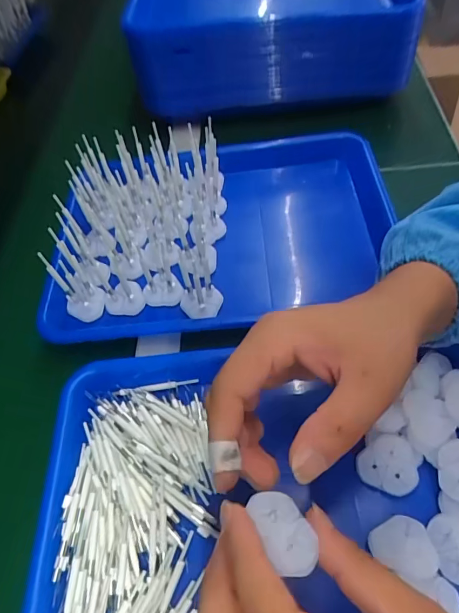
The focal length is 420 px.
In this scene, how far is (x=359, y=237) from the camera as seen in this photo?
1.403ft

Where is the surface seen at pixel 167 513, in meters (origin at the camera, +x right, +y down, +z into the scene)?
(-0.042, 0.140, 0.274)

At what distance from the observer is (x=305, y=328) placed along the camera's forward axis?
0.223m

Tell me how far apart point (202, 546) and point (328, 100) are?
20.48 inches

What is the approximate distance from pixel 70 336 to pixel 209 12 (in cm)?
60.9

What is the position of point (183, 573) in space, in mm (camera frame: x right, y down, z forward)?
(-30, 170, 256)

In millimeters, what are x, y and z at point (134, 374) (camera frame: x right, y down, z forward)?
(-78, 56, 335)

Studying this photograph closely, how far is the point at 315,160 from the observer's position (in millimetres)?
490

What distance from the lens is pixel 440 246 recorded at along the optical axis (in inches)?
10.97

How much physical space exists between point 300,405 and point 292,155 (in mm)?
311

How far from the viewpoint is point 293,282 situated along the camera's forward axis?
15.80 inches

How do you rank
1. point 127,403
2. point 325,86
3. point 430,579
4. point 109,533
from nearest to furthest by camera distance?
1. point 430,579
2. point 109,533
3. point 127,403
4. point 325,86

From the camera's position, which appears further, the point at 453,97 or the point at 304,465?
the point at 453,97

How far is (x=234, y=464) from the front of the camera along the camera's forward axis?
0.659ft

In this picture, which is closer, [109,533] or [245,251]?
[109,533]

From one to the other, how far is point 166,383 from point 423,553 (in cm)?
20.7

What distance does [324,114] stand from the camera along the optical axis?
1.897ft

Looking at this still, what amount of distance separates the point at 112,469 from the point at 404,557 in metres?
0.194

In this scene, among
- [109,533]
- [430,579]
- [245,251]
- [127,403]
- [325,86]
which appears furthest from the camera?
[325,86]

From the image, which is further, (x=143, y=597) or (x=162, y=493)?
(x=162, y=493)

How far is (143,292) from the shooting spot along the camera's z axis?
39.2 cm

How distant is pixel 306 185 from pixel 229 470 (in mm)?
363

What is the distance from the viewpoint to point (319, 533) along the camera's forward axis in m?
0.187
